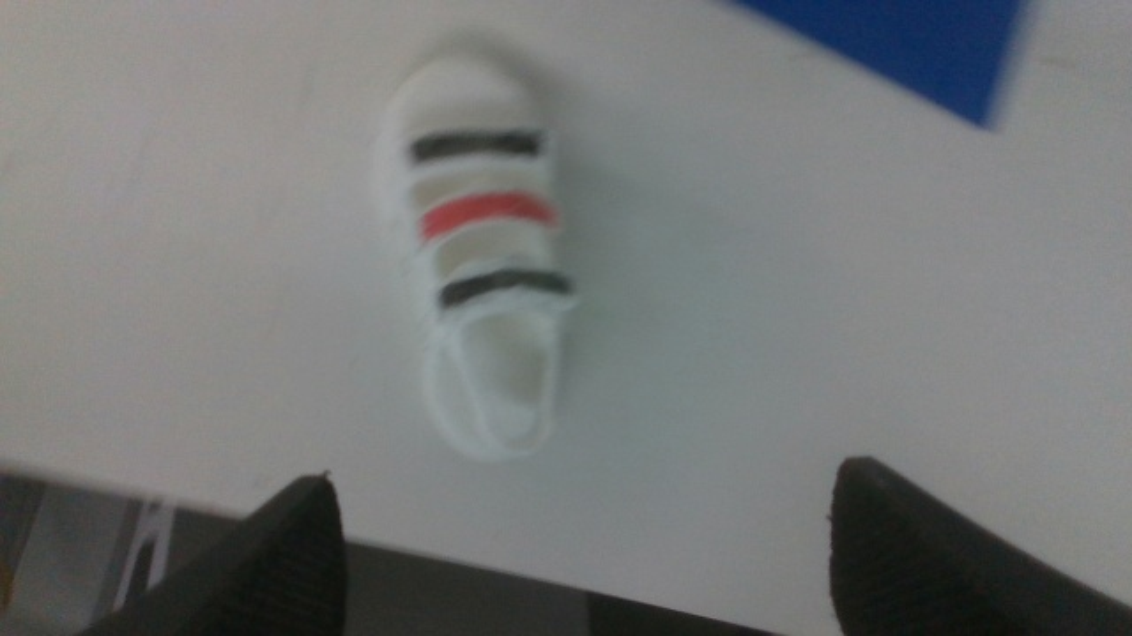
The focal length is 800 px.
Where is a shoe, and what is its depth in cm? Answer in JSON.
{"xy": [481, 257], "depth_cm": 22.8}
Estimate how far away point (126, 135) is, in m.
0.239
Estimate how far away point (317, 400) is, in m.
0.265
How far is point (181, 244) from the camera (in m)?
0.248
